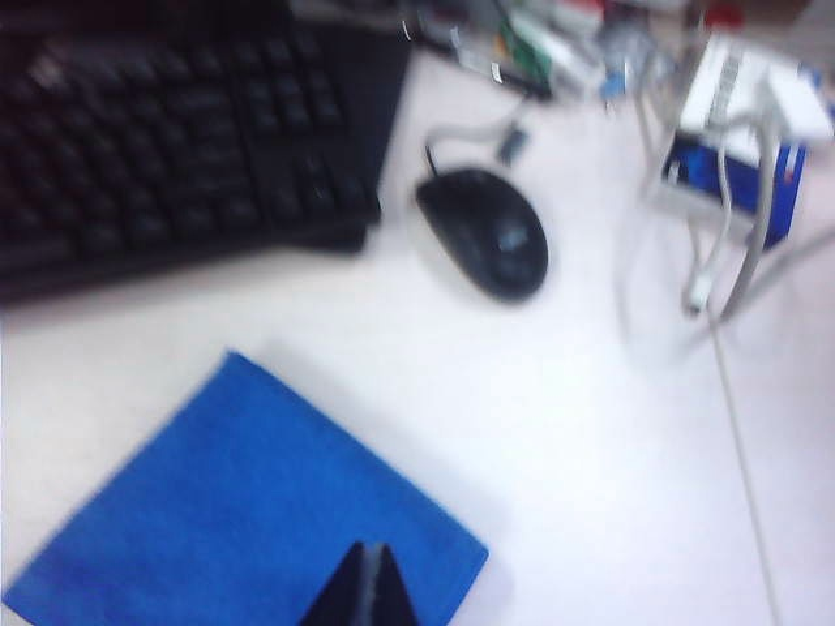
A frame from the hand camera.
To widen the gap between the rag and the black mouse by moving only the black mouse, should it be shoved right or left in the image?
[A] left
[B] right
Answer: B
Should someone behind the camera, looking the same way, grab the rag with their left or right hand to avoid reaching across their body?
[A] right
[B] left
Answer: B
